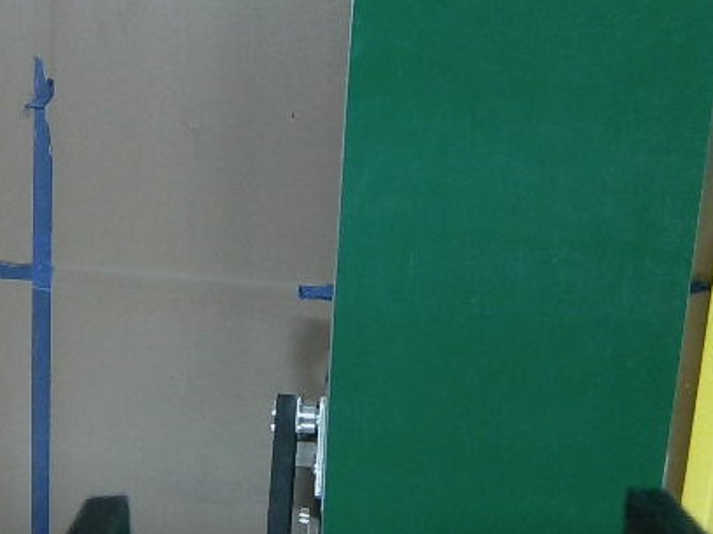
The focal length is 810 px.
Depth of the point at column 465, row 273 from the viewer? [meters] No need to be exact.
Approx. 0.35 m
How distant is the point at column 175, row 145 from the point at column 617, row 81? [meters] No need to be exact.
Approx. 0.22 m
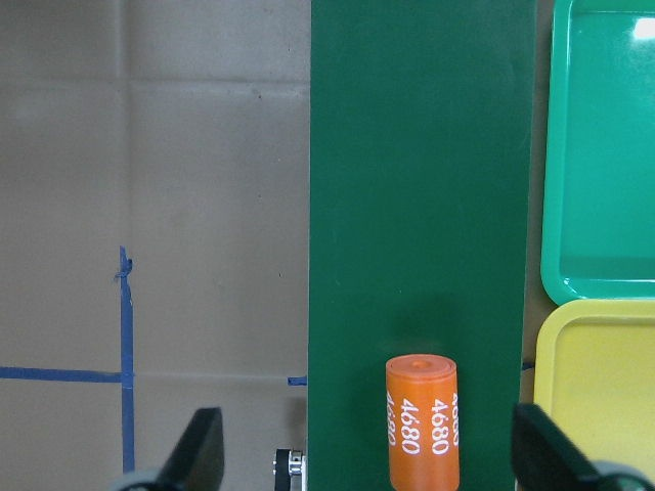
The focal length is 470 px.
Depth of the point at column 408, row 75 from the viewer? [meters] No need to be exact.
Approx. 0.31 m
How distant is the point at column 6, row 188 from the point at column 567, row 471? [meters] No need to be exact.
Approx. 0.45 m
